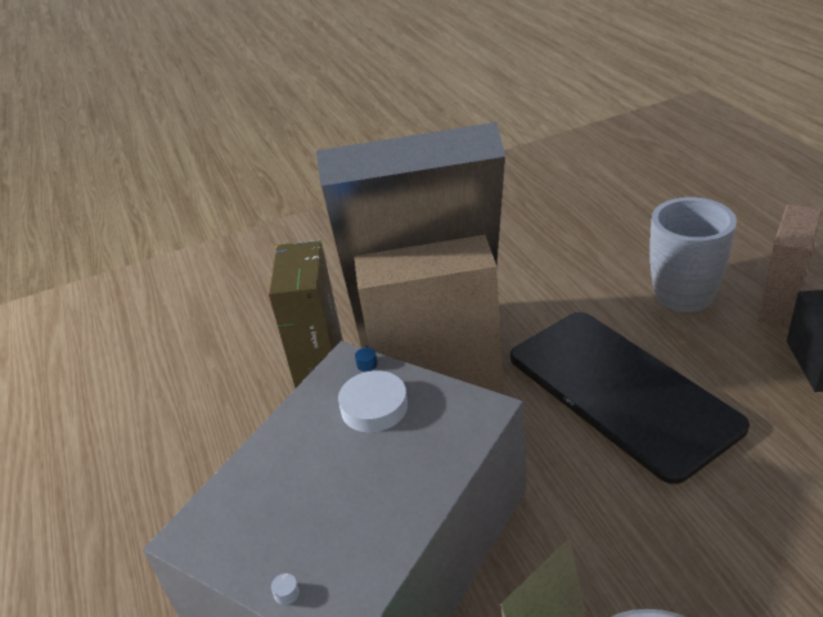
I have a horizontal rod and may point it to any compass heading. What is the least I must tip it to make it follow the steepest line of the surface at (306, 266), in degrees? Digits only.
0

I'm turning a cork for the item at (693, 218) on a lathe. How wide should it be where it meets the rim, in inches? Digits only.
2.0

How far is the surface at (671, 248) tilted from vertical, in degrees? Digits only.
1

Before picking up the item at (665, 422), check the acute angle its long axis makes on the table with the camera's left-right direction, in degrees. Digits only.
55

